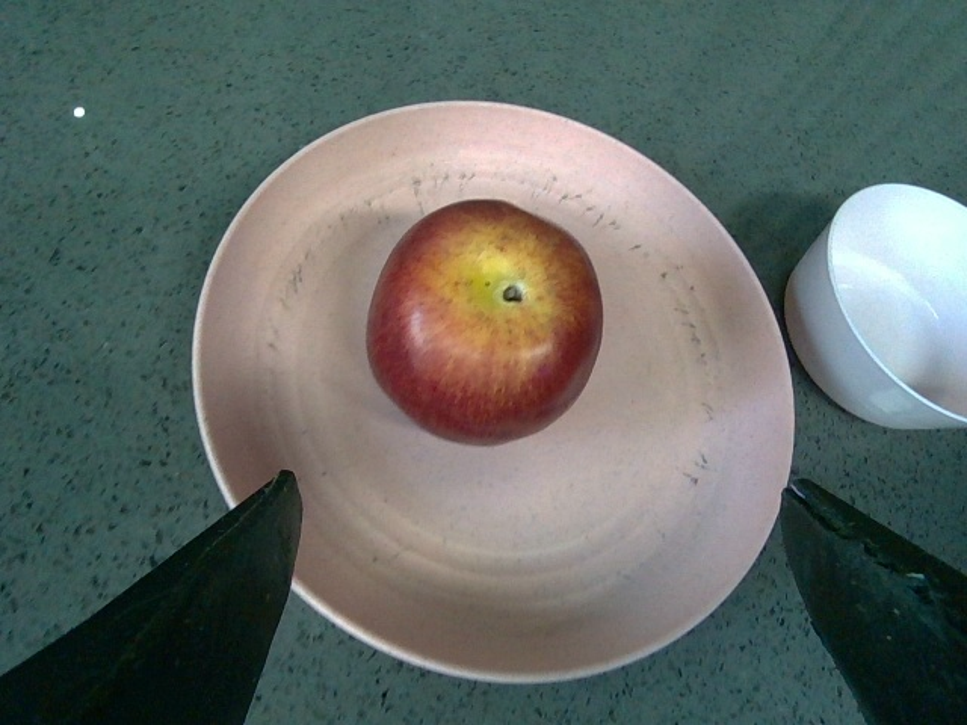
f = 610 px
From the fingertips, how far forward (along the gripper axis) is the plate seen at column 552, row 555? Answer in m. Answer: 0.077 m
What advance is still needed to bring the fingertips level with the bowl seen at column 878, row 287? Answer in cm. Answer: 21.2 cm
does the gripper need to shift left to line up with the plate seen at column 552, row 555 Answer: no
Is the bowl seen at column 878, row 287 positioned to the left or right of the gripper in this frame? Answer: right
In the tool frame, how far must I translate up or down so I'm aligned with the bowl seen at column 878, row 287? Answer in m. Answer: 0.048 m down
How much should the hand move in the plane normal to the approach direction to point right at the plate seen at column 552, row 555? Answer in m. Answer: 0.016 m to the right, 0.096 m down
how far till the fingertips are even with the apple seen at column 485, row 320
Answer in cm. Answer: 7.8 cm
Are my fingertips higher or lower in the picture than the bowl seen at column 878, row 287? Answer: lower
